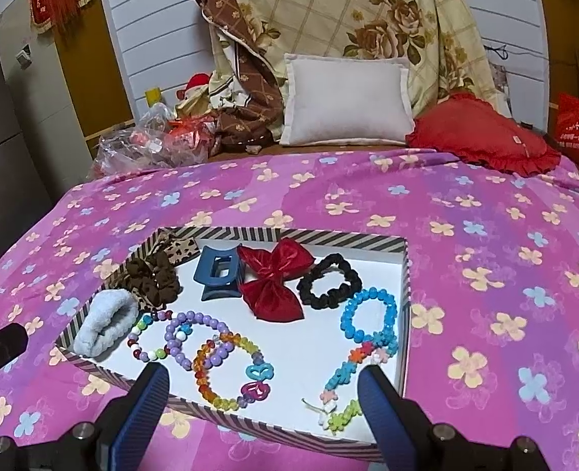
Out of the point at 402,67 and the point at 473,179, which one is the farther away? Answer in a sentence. The point at 402,67, it's more distant.
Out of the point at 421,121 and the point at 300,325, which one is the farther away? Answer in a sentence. The point at 421,121, it's more distant.
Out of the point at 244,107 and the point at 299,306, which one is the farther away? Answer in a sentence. The point at 244,107, it's more distant.
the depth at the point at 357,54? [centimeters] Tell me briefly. Looks like 93.6 centimetres.
